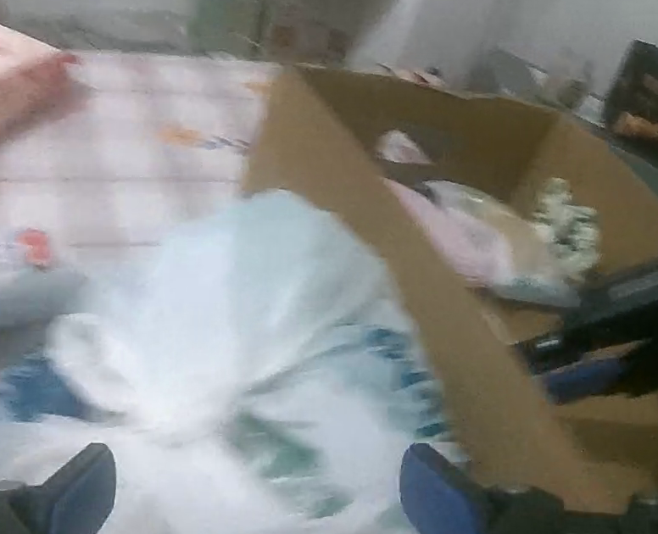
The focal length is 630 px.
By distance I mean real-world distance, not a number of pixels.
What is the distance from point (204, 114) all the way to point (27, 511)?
49.0cm

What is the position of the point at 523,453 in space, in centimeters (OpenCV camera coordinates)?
(7.6, 7.0, 22.6)

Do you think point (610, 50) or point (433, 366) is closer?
point (433, 366)

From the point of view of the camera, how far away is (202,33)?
67.69 inches

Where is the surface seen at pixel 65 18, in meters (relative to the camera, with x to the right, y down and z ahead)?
(-0.779, -0.771, 1.692)

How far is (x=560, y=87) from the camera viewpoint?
43.64 inches

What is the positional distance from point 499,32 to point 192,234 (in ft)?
5.288

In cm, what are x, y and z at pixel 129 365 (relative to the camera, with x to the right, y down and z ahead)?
(-7.2, 3.5, 21.7)

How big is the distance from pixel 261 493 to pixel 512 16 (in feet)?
5.546

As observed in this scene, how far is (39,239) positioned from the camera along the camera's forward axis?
29.5 cm

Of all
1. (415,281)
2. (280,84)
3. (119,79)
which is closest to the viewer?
(415,281)

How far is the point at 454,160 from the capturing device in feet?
1.630

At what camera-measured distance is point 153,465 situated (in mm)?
181

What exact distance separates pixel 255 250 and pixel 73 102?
13.46 inches

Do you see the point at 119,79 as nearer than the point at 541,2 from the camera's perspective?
Yes

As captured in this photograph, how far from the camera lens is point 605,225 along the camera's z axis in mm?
477

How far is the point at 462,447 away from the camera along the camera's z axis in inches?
9.95

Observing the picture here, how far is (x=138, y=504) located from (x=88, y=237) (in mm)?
240

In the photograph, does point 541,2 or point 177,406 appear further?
point 541,2

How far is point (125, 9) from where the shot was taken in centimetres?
178.2

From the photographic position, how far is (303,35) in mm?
1711

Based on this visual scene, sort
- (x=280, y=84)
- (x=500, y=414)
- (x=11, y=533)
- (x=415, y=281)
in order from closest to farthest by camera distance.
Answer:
1. (x=11, y=533)
2. (x=500, y=414)
3. (x=415, y=281)
4. (x=280, y=84)

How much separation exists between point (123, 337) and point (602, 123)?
1170 millimetres
